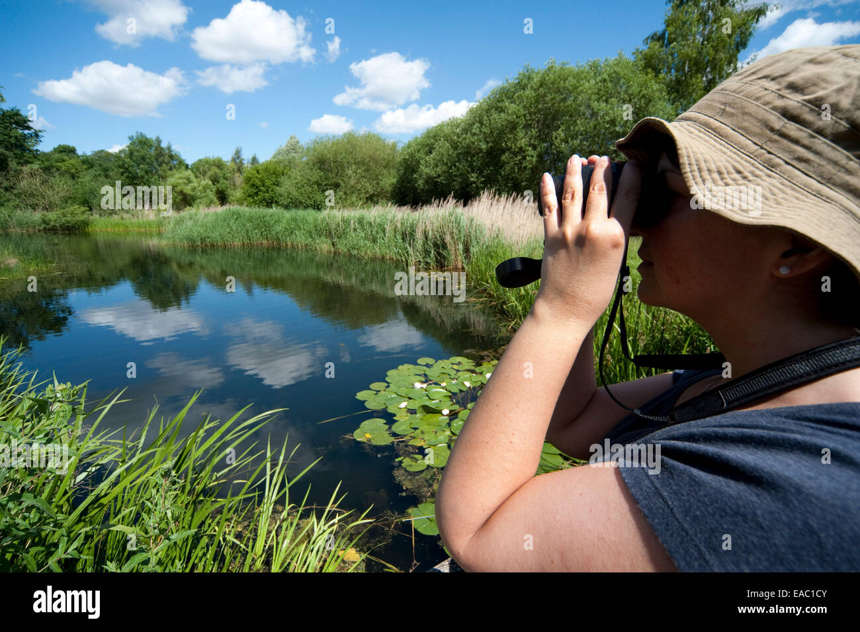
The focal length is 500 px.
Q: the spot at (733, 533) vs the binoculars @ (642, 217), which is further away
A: binoculars @ (642, 217)
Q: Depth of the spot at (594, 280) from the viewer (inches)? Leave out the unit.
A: 14.8
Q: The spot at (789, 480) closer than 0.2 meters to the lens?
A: nope
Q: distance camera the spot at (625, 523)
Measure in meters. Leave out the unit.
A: 0.316
